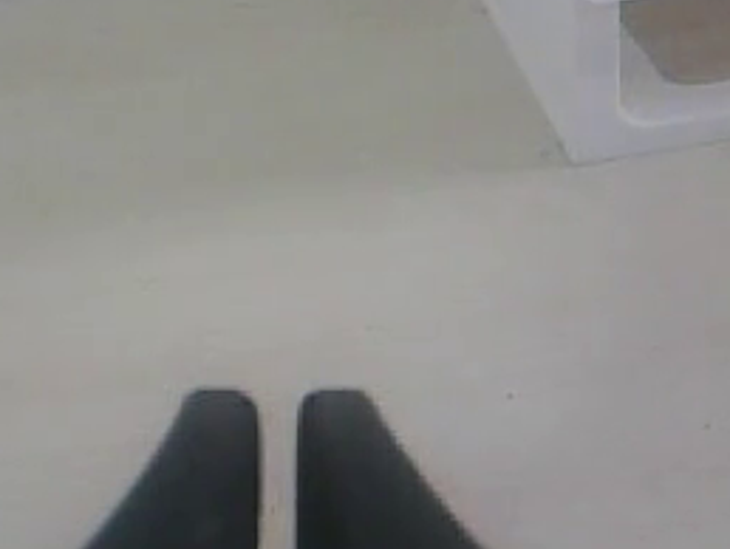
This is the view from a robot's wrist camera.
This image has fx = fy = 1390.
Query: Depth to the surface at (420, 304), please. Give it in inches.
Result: 17.4 inches
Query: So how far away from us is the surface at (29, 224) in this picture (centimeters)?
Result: 49.9 centimeters
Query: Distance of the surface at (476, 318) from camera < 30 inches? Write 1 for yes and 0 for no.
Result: 1
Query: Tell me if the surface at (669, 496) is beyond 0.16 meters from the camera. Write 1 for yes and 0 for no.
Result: 1
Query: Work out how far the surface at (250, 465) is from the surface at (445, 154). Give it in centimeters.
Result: 41.3 centimeters
